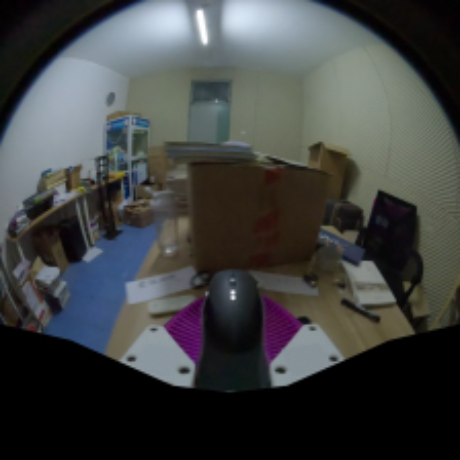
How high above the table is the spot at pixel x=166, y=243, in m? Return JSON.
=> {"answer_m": 0.050}
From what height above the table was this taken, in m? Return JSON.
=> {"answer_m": 0.338}
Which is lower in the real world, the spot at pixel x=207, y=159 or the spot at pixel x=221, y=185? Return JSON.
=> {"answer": "spot at pixel x=221, y=185"}
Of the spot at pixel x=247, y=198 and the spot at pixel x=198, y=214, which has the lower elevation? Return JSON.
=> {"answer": "spot at pixel x=198, y=214"}
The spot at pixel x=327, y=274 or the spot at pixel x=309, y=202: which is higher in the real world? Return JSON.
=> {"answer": "spot at pixel x=309, y=202"}
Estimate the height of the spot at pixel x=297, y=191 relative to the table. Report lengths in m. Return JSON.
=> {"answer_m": 0.247}
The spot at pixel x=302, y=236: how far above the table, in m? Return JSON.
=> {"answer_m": 0.104}
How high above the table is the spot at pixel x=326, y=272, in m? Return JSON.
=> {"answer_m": 0.000}
